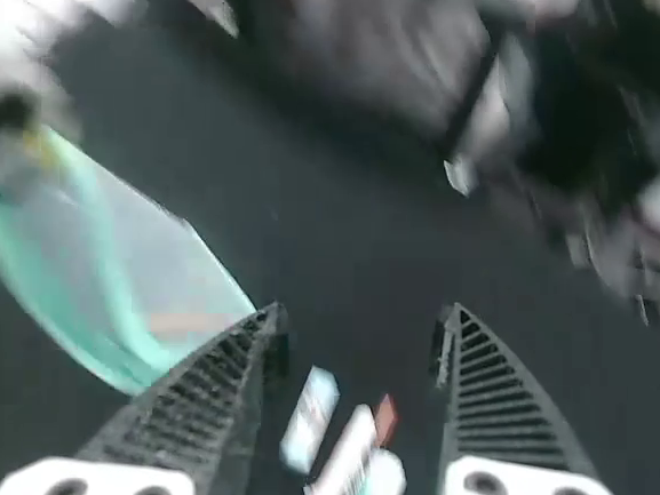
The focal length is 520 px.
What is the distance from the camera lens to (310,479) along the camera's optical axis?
33.0cm

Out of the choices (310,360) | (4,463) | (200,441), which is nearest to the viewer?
(200,441)

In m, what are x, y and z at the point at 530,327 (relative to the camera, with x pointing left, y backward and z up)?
(-0.168, -0.439, -0.067)

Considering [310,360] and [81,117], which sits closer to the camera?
[310,360]

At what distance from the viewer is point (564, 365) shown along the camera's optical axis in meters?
0.42

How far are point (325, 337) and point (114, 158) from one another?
24.5 centimetres

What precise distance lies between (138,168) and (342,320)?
0.733 ft

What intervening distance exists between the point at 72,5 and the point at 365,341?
49.7 centimetres

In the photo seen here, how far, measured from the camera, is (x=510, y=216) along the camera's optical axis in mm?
516

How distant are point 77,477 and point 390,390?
322mm

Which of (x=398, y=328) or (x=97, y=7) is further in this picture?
(x=97, y=7)

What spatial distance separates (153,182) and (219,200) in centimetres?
5.8

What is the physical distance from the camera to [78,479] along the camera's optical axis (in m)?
0.07

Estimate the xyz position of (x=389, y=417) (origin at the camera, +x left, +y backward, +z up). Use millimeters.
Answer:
(-41, -364, -118)

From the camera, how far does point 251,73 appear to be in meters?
0.57

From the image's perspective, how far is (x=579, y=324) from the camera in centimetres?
45.3

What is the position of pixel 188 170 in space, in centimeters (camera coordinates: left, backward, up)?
(12.7, -46.4, 6.9)

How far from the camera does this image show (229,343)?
11.0cm

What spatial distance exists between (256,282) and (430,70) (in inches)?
13.81

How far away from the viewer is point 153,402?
9.2cm

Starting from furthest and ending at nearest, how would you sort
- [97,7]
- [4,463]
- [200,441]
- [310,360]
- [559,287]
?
[97,7], [559,287], [310,360], [4,463], [200,441]

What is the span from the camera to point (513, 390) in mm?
97

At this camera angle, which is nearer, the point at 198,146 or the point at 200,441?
the point at 200,441
